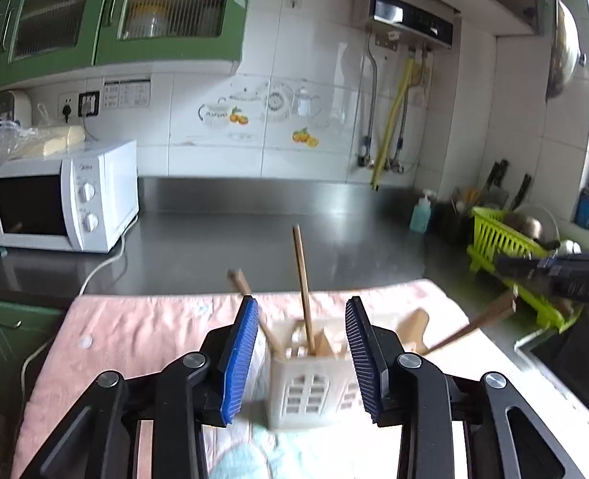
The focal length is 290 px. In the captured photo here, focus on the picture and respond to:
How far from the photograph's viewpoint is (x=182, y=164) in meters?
0.939

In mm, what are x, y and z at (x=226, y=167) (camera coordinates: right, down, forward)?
(-235, -249, 984)

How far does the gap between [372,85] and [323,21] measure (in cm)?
30.2

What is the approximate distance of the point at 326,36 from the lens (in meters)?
0.855

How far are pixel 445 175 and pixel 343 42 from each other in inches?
25.01

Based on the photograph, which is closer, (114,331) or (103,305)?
(114,331)

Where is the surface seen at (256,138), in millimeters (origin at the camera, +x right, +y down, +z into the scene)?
(-132, -347, 969)

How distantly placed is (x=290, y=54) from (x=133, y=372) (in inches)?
38.99

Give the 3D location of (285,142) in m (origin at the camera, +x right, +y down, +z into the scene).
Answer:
(-0.034, -0.339, 1.001)

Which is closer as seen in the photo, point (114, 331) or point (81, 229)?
point (114, 331)

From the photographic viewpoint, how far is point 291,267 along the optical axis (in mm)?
713

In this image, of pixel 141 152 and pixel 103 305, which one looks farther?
pixel 141 152

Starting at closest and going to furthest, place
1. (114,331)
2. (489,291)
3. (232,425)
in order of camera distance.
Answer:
(232,425)
(114,331)
(489,291)

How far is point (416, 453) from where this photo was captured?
47mm

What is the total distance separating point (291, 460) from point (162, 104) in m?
0.995

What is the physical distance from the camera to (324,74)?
920 millimetres

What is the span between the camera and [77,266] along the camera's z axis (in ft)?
1.885

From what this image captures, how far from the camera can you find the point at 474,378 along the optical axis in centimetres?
38.6

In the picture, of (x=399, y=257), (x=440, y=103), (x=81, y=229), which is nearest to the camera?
(x=81, y=229)

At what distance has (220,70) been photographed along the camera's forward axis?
29.14 inches

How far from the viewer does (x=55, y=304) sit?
47.2cm

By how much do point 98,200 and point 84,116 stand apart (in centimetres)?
46.2

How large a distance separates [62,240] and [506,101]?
61.87 inches
